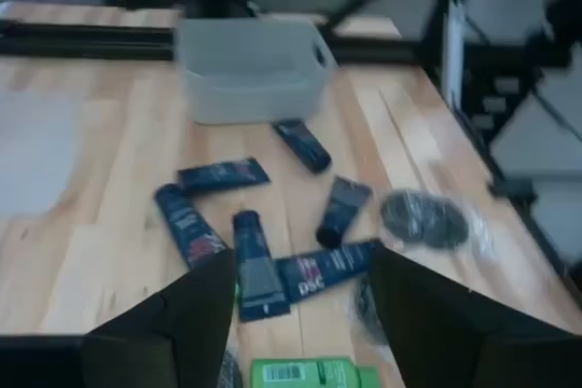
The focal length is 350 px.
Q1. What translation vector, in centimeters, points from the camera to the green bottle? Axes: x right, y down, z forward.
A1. [1.9, 13.0, 25.7]

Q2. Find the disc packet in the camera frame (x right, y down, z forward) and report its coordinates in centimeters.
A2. [16.5, 2.0, 38.4]

